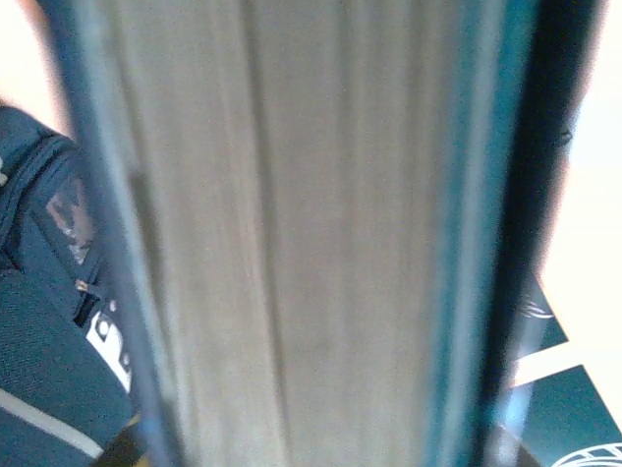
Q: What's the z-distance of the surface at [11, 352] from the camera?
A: Its depth is about 0.269 m.
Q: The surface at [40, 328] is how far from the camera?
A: 0.311 m, roughly.
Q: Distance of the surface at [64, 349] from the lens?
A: 0.334 m from the camera.
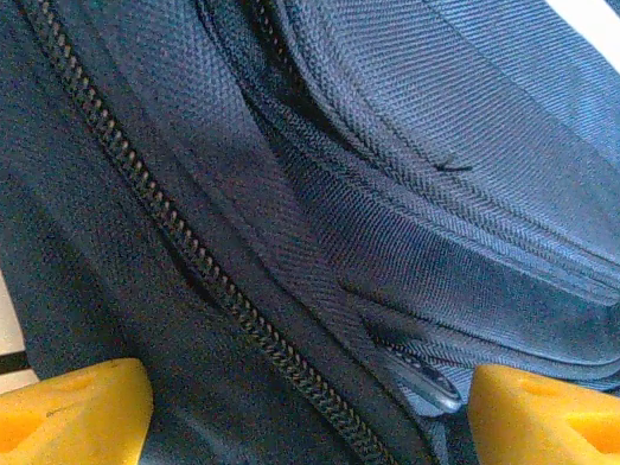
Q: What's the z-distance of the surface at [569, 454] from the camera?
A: Its depth is about 0.063 m.
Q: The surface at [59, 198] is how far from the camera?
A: 0.081 m, roughly.
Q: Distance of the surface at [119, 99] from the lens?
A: 0.079 m from the camera.
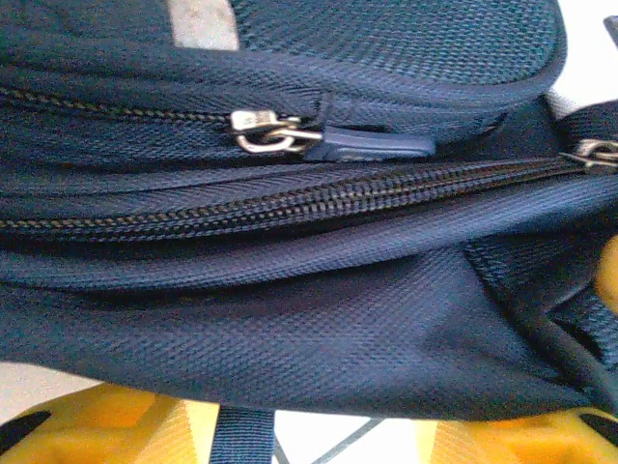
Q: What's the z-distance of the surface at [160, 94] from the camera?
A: Its depth is about 0.068 m.
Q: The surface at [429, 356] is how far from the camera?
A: 0.070 m, roughly.
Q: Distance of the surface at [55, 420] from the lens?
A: 0.062 m from the camera.
